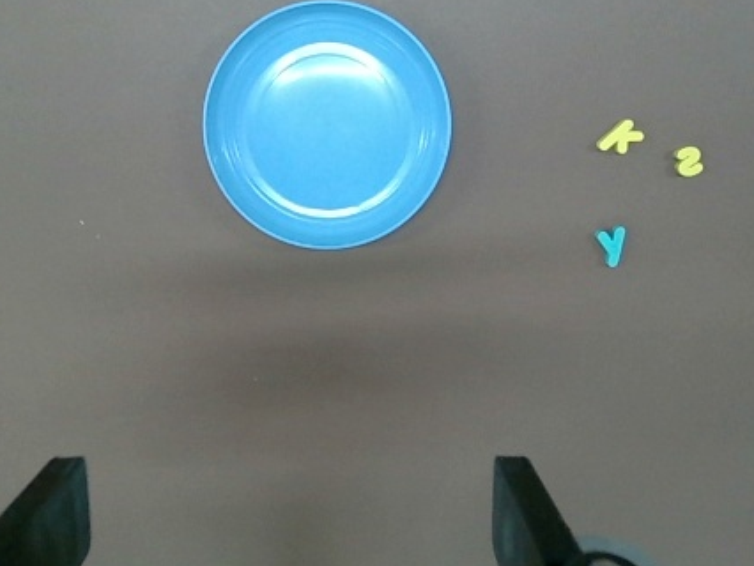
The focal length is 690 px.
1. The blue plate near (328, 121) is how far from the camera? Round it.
0.56 metres
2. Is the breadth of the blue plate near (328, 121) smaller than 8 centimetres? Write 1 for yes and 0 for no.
0
